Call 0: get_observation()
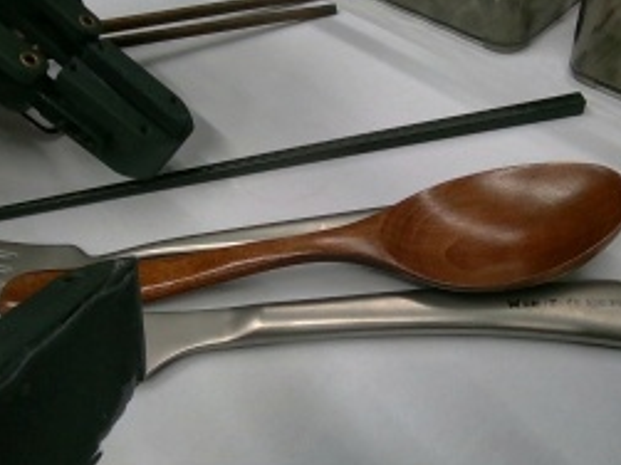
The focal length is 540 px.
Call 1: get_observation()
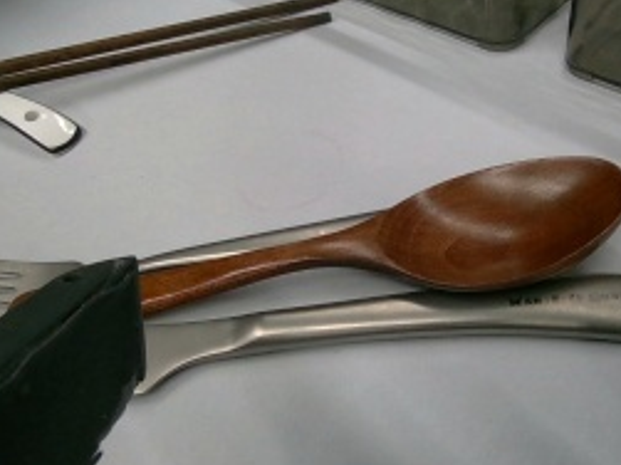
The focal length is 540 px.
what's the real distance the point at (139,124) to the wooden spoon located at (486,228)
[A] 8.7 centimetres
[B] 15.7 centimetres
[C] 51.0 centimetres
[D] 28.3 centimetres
B
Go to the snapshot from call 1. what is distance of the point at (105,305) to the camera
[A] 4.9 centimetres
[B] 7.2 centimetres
B
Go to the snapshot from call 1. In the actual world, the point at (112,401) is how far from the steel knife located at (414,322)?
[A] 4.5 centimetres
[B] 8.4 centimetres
B
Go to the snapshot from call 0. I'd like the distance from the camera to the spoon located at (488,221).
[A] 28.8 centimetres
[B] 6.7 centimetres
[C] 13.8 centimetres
C
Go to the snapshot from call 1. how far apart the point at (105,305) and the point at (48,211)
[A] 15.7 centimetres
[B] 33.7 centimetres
A
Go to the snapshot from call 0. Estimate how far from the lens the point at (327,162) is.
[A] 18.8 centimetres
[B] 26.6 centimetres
A
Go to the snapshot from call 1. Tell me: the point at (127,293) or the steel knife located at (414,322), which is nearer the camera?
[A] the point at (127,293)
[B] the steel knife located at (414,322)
A
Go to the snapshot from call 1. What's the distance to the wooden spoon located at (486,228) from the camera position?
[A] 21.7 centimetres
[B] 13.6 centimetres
B
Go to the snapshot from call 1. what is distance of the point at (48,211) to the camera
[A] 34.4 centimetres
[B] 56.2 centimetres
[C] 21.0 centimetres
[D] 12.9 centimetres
C
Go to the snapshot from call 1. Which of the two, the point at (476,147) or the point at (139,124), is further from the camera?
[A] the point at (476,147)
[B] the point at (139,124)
B
